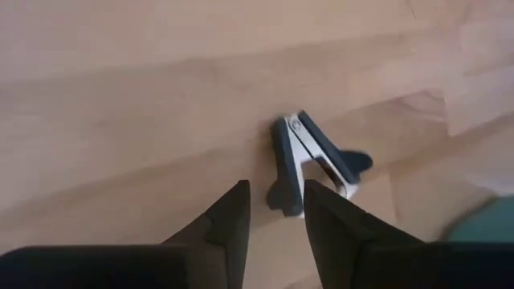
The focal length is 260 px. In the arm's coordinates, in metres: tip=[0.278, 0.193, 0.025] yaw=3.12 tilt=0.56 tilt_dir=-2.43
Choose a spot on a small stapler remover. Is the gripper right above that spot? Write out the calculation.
Small stapler remover: pixel (302, 145)
Spot straight below the gripper: (242, 178)
Gap right in the picture ≈ 0.029 m
Gap up in the picture ≈ 0.019 m
Picture right, in the arm's axes = (cos(yaw), sin(yaw)) = (cos(3.12), sin(3.12)) = (-1.000, 0.022)
Picture up, in the arm's axes = (-sin(yaw), cos(yaw)) = (-0.022, -1.000)
Move = gap right × picture right + gap up × picture up = 0.029 × (-1.000, 0.022) + 0.019 × (-0.022, -1.000) = (-0.029, -0.018) m
Target = tip + move = (0.278, 0.193) + (-0.029, -0.018) = (0.249, 0.175) m
Distance to move = √((-0.029)² + (-0.018)²) = 0.034 m
Lined up (within 0.02 m)? 0.034 ≥ 0.02, so no
